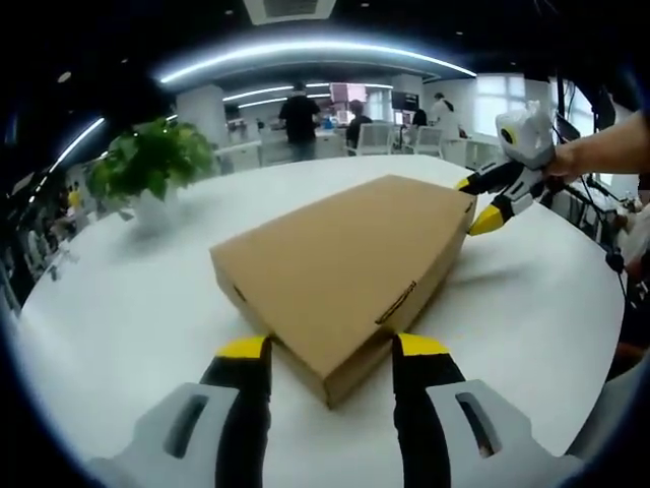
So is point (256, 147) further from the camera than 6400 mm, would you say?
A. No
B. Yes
A

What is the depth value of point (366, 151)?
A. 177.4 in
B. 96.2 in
B

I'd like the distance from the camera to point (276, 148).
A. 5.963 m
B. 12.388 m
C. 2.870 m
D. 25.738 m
C

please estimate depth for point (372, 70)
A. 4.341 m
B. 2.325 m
A

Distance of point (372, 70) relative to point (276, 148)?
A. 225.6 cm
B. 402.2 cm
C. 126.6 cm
B

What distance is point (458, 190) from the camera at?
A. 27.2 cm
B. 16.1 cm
A

